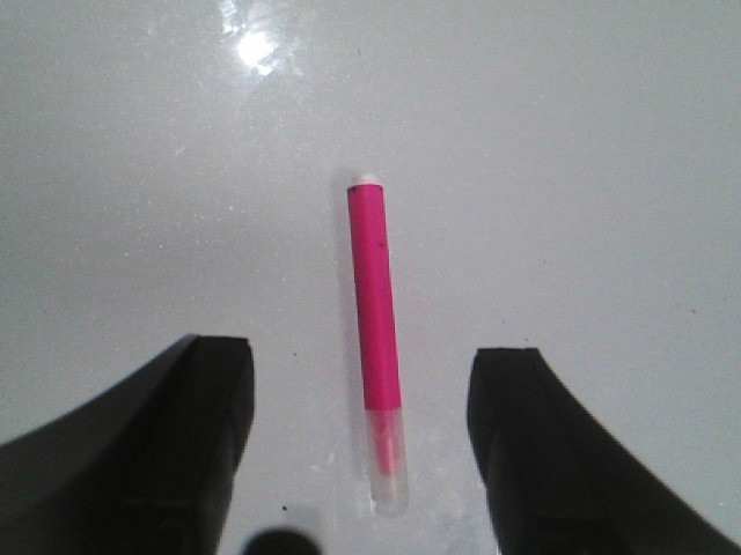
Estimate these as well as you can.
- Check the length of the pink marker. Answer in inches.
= 5.6
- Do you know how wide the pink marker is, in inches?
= 0.6
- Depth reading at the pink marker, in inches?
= 9.4
